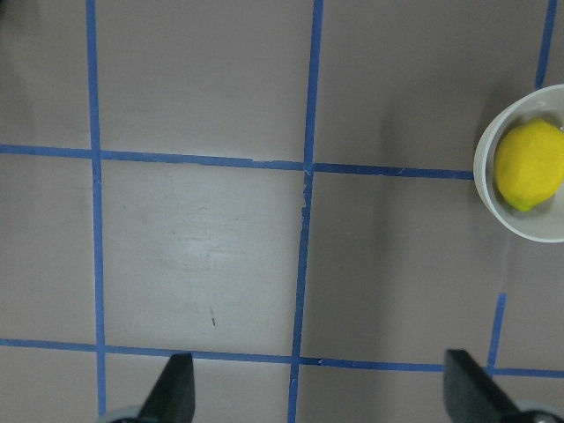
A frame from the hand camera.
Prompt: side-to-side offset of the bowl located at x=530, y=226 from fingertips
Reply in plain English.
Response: 24.1 centimetres to the right or so.

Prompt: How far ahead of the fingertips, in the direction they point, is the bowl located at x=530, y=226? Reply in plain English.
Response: Around 26.9 centimetres to go.

